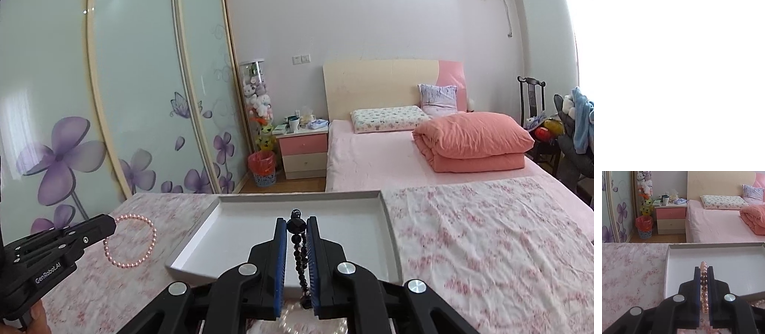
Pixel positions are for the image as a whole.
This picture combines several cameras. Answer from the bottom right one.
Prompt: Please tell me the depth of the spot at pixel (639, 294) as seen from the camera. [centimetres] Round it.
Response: 30 centimetres

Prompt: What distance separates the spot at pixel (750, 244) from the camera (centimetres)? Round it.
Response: 43 centimetres

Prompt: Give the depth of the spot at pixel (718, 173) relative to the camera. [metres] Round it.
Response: 1.89 metres

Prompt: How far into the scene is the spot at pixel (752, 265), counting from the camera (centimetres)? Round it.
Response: 38 centimetres

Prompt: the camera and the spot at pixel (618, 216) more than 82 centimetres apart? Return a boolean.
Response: true

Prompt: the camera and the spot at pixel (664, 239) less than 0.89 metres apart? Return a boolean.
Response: false

